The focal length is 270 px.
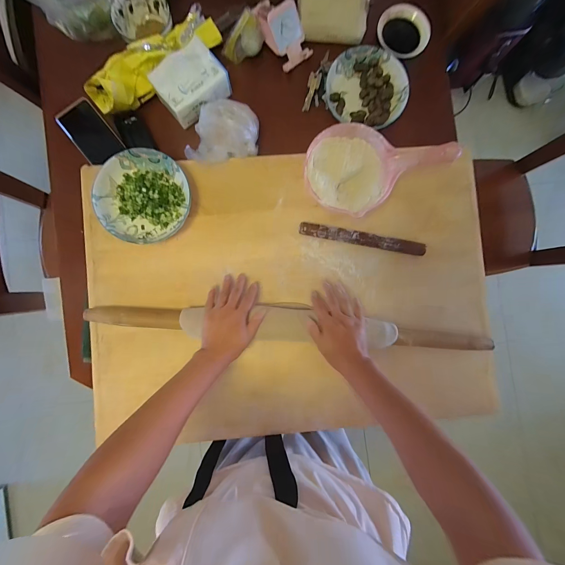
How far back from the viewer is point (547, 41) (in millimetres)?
1131

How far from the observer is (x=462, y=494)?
0.977 ft

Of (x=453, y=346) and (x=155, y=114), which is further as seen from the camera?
(x=155, y=114)

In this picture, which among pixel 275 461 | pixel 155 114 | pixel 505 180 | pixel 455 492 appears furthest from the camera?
pixel 505 180

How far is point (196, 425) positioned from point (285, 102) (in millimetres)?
705

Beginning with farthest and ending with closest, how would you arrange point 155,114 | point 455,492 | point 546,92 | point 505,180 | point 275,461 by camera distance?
point 546,92 → point 505,180 → point 155,114 → point 275,461 → point 455,492

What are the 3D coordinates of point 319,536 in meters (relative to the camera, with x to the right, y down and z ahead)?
(0.032, 0.215, 0.225)

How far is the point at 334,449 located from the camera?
0.558 metres

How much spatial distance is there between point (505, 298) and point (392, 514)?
1.289m

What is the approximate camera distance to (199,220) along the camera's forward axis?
1.738 ft

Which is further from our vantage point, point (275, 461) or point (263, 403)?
point (263, 403)

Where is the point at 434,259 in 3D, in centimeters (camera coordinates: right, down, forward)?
(30.2, -4.5, 52.7)

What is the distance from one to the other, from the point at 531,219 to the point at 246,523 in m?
1.197

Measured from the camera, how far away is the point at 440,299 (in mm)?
529

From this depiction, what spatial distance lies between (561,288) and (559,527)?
117.9 cm

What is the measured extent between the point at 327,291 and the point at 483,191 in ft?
3.073

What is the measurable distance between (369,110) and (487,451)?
169.3 cm

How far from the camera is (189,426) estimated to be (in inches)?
19.71

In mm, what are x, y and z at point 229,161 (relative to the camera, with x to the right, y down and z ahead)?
(-106, -241, 530)

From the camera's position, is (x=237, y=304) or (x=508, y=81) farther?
(x=508, y=81)

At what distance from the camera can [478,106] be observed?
1.323 meters

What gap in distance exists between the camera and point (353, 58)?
0.569 m

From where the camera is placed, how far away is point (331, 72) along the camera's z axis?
564 millimetres
